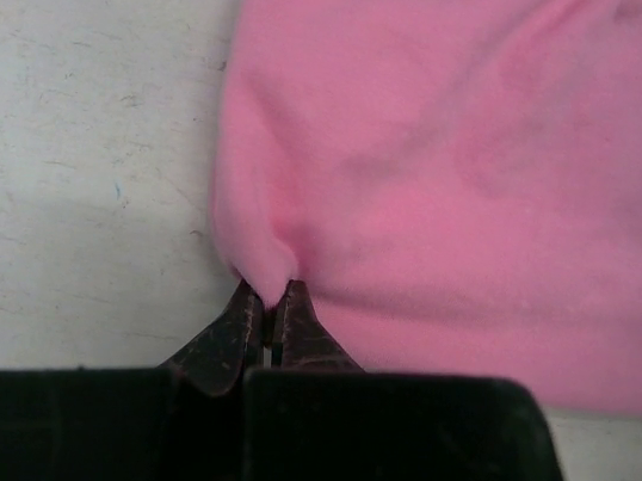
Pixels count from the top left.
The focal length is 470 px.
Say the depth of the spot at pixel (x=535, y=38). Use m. 0.157 metres
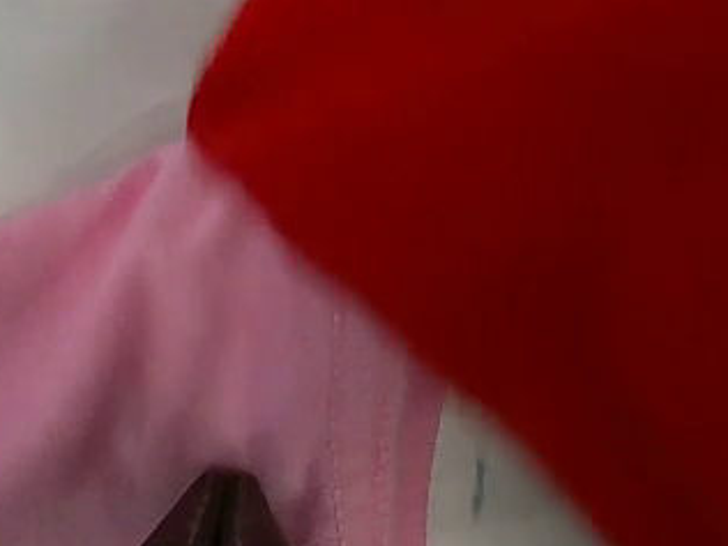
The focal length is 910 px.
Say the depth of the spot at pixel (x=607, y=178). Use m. 0.146 metres
